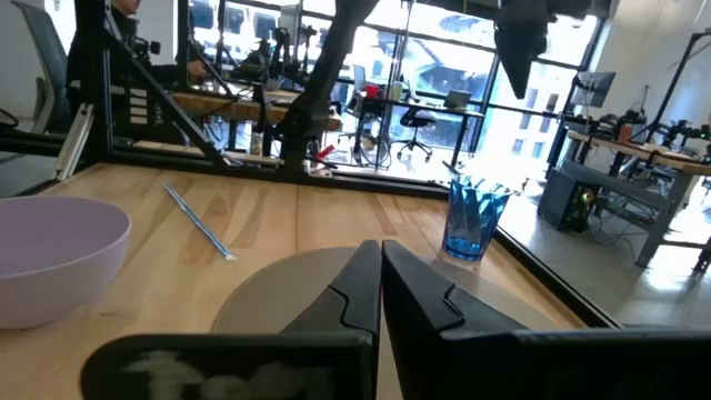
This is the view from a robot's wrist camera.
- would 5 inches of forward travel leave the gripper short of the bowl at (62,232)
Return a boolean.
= true
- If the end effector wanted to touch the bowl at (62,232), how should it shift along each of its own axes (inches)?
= left 11.9, down 4.1, forward 8.9
